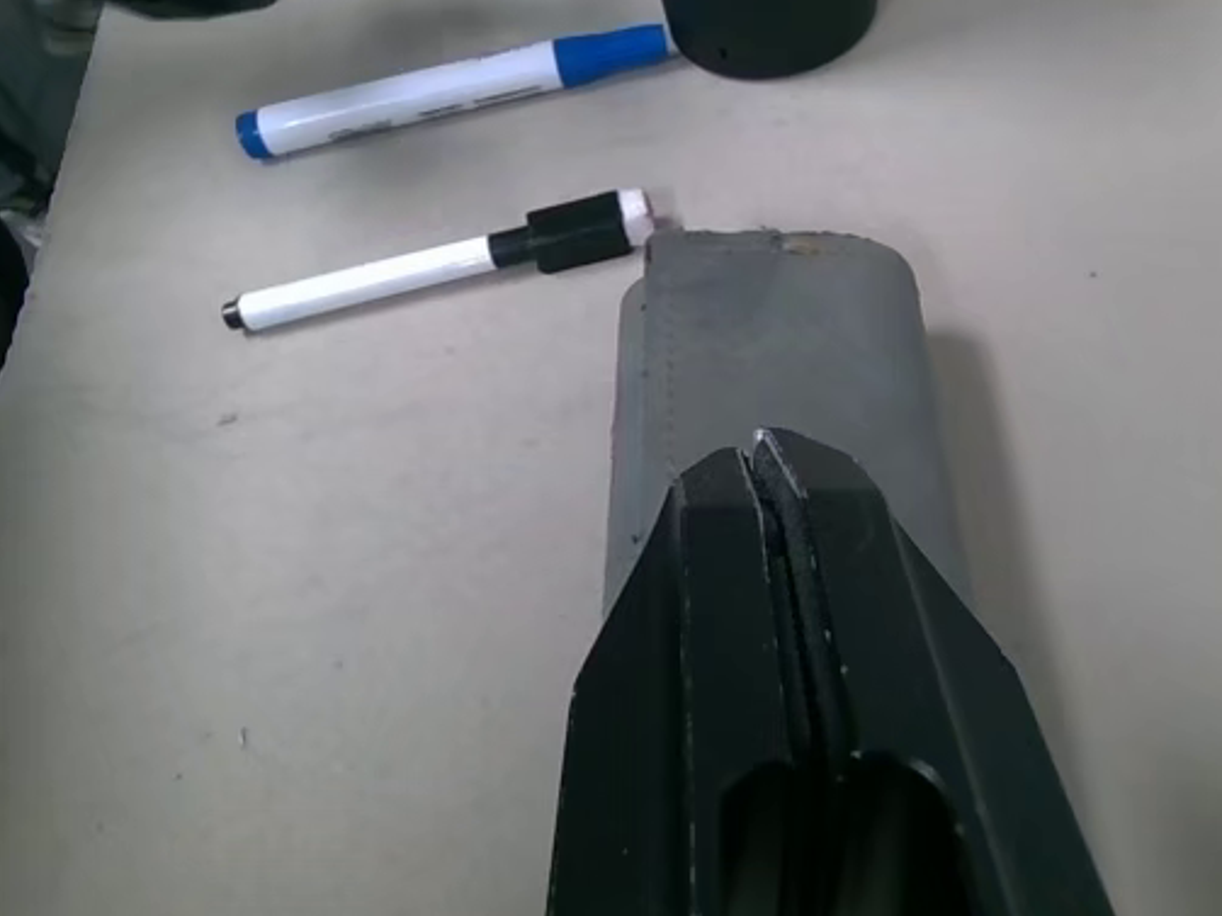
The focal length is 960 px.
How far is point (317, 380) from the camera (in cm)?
22.8
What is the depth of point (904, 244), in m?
0.22
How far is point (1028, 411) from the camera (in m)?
0.19
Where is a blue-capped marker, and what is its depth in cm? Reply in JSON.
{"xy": [569, 61], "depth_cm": 26.7}
